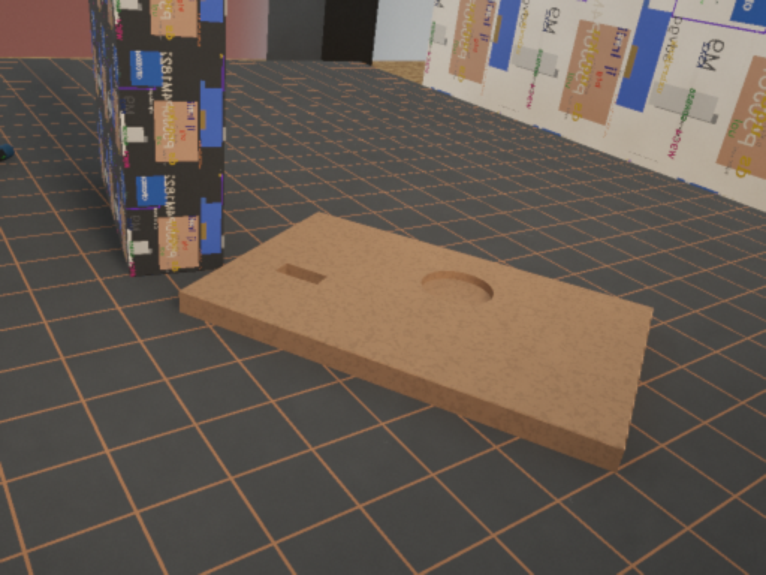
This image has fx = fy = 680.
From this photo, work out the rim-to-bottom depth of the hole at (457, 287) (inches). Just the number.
0.2

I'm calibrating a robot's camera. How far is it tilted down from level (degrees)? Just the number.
27

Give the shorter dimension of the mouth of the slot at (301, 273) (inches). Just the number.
0.4

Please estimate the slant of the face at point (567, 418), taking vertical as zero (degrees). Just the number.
90

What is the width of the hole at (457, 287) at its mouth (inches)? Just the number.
1.4

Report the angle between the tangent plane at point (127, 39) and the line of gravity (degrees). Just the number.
0

